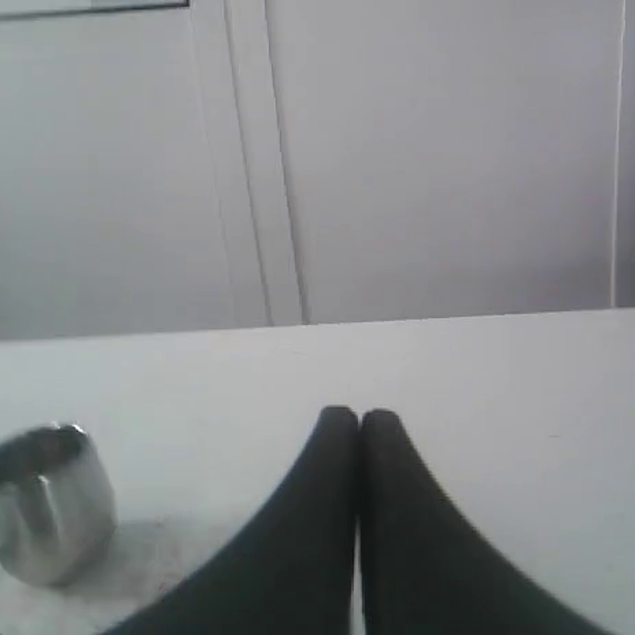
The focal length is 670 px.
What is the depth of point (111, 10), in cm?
109.7
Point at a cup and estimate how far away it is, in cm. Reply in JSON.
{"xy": [45, 520], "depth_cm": 40.1}
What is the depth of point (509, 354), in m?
0.679
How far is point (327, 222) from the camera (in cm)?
117.3
